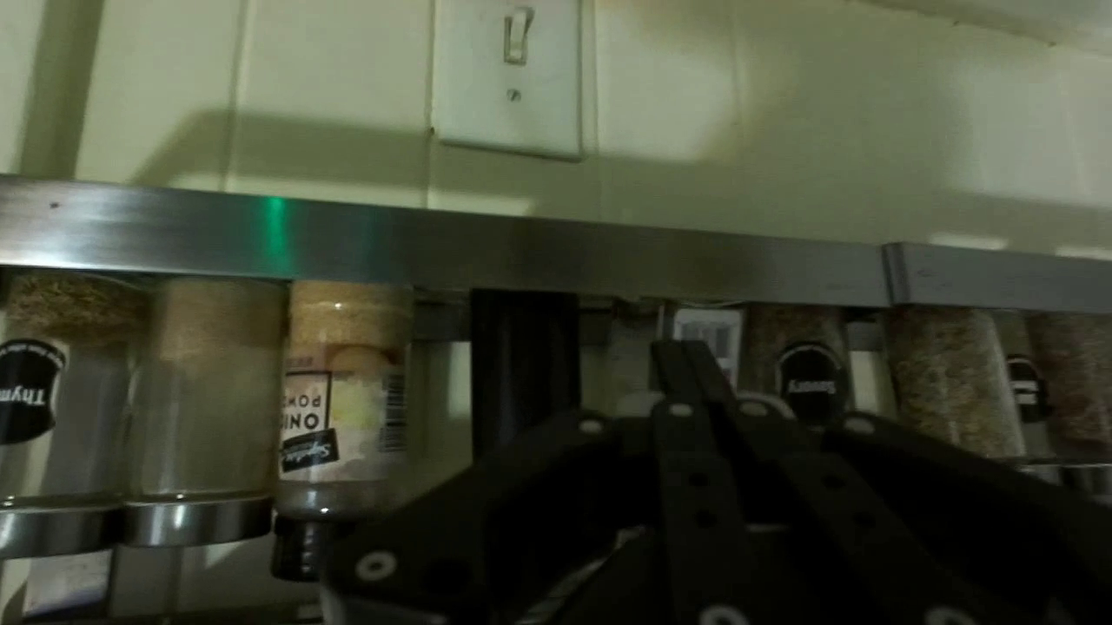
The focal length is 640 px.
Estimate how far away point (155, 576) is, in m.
0.22
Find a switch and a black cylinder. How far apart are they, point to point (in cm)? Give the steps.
Switch: pixel (507, 40), depth ≈ 31.4 cm
Black cylinder: pixel (523, 319), depth ≈ 20.1 cm
Gap in the image plane ≈ 13.8 cm
Depth gap = 31.4 − 20.1 = 11.3 cm
Distance = √(gap in the image plane² + depth gap²) = √(13.8² + 11.3²) = 17.8 cm
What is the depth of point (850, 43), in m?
0.39
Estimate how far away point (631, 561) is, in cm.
8.9
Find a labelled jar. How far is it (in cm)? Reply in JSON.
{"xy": [948, 365], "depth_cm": 25.2}
